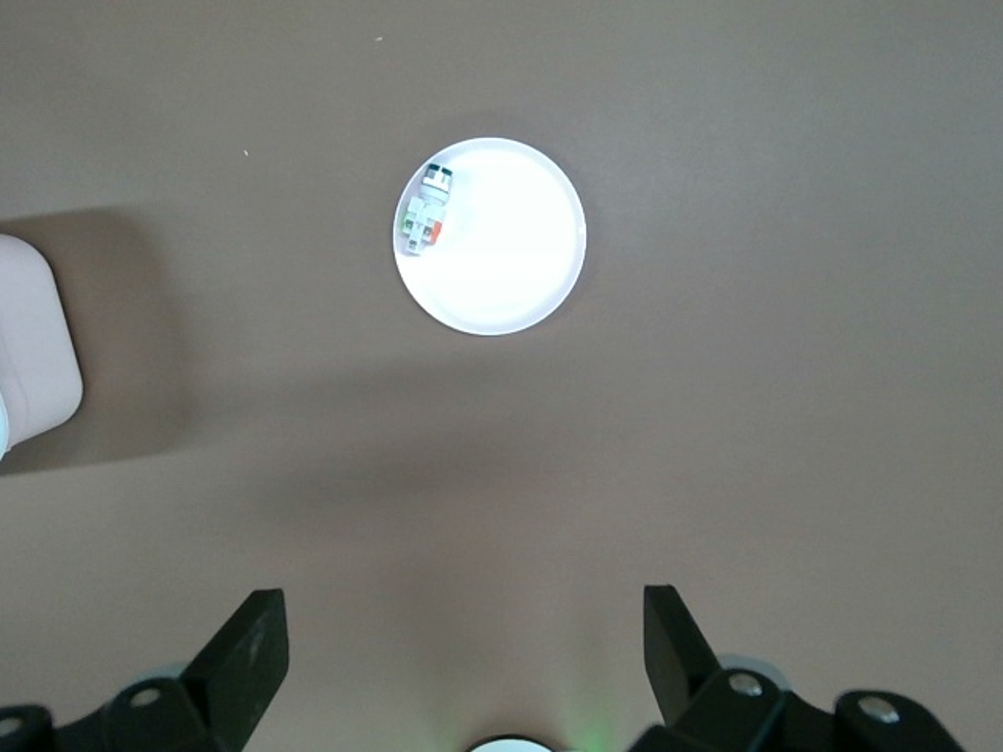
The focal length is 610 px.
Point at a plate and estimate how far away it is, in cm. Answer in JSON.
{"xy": [503, 265], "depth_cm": 59.6}
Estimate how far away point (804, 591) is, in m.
0.649
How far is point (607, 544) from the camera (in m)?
0.646
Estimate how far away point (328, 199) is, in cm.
59.1
